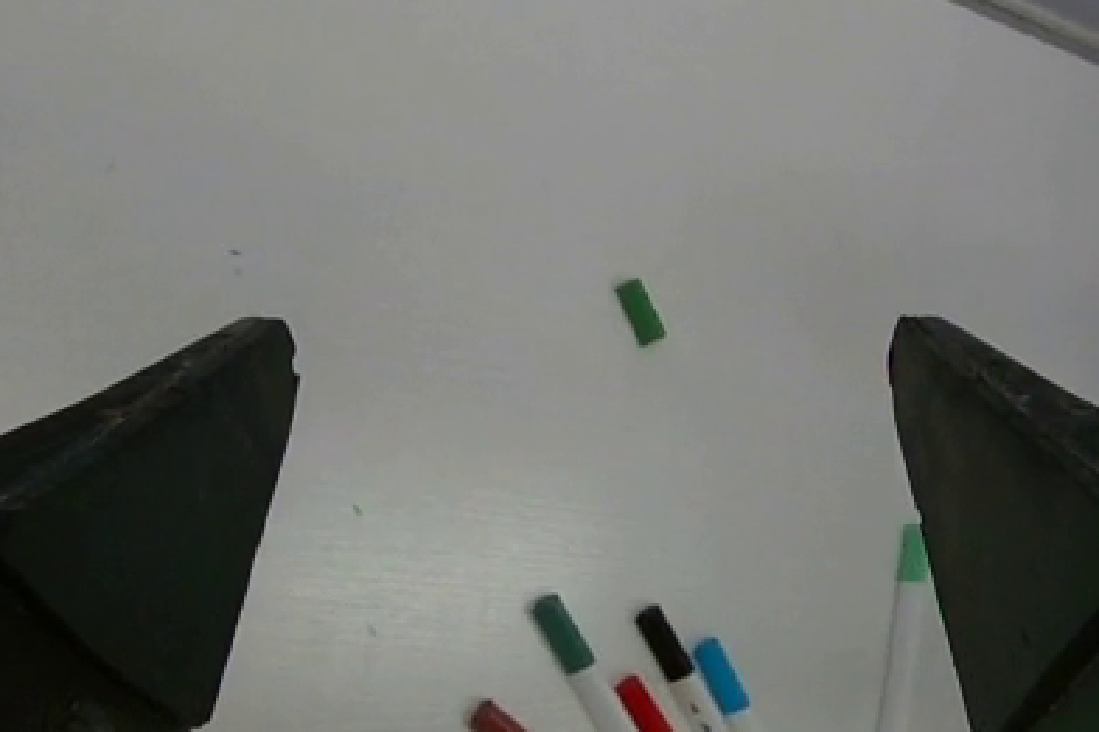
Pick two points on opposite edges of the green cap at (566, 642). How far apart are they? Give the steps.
Real size: about 3.1 cm
Edges: (540, 598), (581, 668)
Size in pixels = sqrt((581 - 540)^2 + (668 - 598)^2) = 81 px
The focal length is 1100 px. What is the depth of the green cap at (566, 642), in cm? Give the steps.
Distance from the camera = focal length * real size / size in pixels = 1100 * 3.1 / 81 = 42.1 cm
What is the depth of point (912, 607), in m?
0.538
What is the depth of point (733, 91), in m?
0.592
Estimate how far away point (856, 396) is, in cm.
56.7
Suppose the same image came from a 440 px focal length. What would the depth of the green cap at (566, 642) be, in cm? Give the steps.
Distance from the camera = focal length * real size / size in pixels = 440 * 3.1 / 81 = 16.8 cm
